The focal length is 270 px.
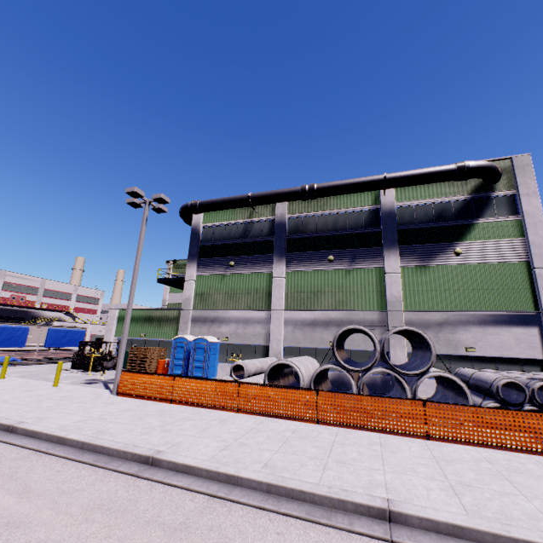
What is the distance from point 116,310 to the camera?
25.2 m

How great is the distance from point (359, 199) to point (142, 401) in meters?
18.6

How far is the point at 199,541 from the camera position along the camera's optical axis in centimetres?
405

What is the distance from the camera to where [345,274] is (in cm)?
1945

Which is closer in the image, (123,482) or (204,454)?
(123,482)

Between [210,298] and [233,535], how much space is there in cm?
1891

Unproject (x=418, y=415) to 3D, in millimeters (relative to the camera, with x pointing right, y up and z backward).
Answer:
(4509, -4431, -8392)

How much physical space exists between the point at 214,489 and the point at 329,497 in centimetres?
221

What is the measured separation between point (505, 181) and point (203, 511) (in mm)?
23065

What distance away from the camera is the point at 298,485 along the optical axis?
521 centimetres

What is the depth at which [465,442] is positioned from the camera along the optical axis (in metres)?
7.92

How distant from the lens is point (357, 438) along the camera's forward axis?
26.5 feet

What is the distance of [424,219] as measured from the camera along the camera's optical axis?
61.6 feet

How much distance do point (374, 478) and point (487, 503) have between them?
1.91 metres

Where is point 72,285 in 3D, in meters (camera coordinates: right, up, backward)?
(-52.52, -3.81, -71.72)

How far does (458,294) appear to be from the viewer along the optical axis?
1691 centimetres

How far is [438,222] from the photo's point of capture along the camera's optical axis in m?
18.3

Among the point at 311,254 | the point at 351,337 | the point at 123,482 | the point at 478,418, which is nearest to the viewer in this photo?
the point at 123,482

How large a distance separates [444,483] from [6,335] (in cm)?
3341

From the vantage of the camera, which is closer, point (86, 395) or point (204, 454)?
point (204, 454)

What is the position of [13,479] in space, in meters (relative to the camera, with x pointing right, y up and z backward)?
(-5.23, -4.21, -5.50)

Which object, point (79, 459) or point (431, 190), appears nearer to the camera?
point (79, 459)

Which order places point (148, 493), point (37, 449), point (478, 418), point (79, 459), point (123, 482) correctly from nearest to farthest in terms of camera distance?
point (148, 493) → point (123, 482) → point (79, 459) → point (37, 449) → point (478, 418)
